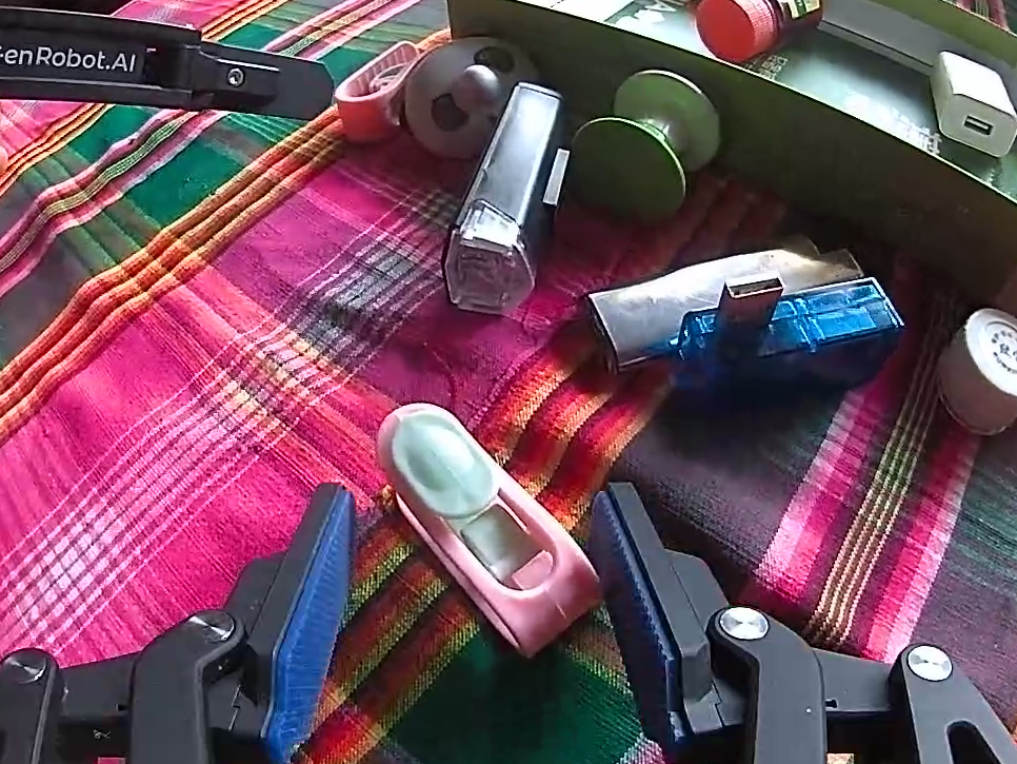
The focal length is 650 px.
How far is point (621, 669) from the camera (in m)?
0.106
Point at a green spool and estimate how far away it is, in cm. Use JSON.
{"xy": [633, 161], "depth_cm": 15.8}
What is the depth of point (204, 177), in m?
0.211
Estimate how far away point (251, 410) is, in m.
0.149
